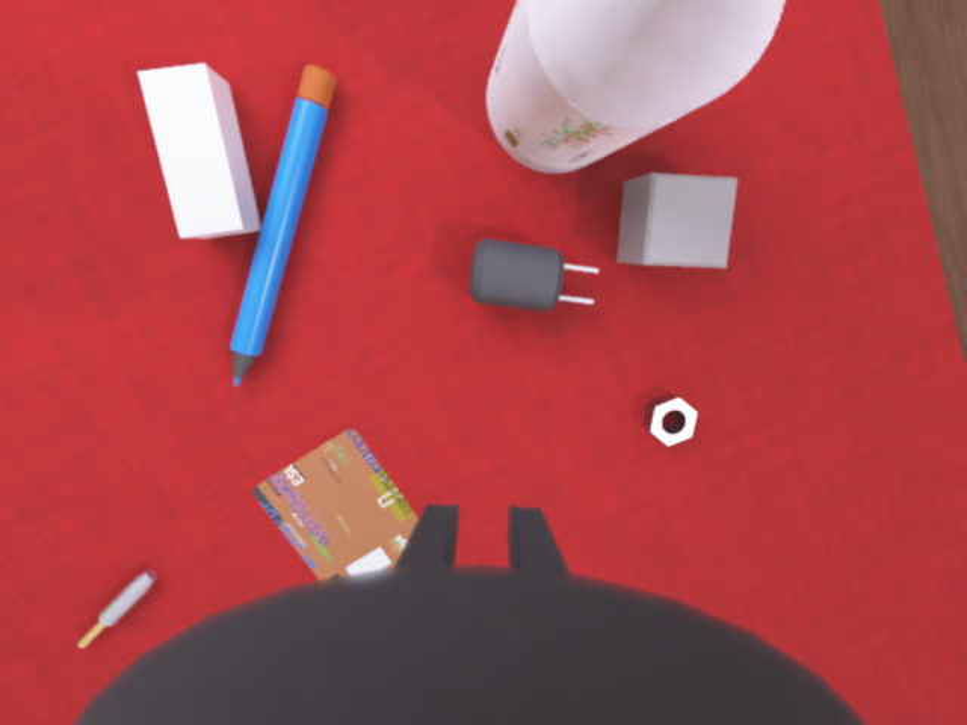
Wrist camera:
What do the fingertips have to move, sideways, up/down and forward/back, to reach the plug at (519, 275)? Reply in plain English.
Getting the fingertips onto the plug at (519, 275) requires moving 12mm to the right, 22mm up and 122mm forward.
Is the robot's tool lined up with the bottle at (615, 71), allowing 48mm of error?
Nope.
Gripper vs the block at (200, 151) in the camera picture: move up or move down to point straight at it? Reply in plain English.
For the fingers to point right at the block at (200, 151), the wrist-cam view says move up.
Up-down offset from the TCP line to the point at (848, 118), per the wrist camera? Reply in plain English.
In the tool frame, the up-or-down offset from the tool line to the point at (848, 118) is 79mm up.
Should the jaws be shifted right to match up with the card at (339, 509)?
Nope.
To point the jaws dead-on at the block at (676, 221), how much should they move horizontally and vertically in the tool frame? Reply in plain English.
The horizontal and vertical correction to target the block at (676, 221) is 70mm to the right and 42mm up.
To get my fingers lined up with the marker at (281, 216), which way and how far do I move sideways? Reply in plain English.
Measured left/right from the fingertips, the marker at (281, 216) sits 80mm to the left.
